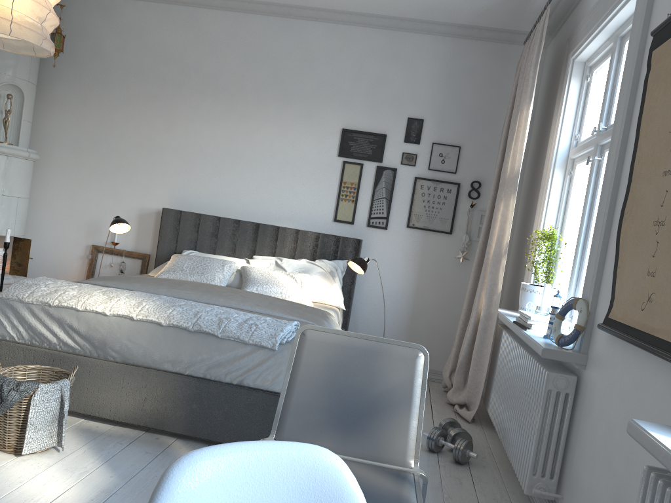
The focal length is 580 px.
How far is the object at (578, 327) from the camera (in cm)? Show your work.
Edge pixels: (577, 297), (562, 347)
Actual span ~ 23.0 cm
Apparent span = sqrt((577 - 562)**2 + (347 - 297)**2) = 52 px
Depth = focal length * actual span / apparent span = 580 * 23.0 / 52 = 256.5 cm
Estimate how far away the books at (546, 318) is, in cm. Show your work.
Edge pixels: (516, 316), (578, 317)
Actual span ~ 31.7 cm
Apparent span = sqrt((578 - 516)**2 + (317 - 316)**2) = 62 px
Depth = focal length * actual span / apparent span = 580 * 31.7 / 62 = 296.5 cm
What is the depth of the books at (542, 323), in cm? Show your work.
Edge pixels: (517, 318), (572, 321)
Actual span ~ 28.9 cm
Apparent span = sqrt((572 - 517)**2 + (321 - 318)**2) = 55 px
Depth = focal length * actual span / apparent span = 580 * 28.9 / 55 = 304.8 cm
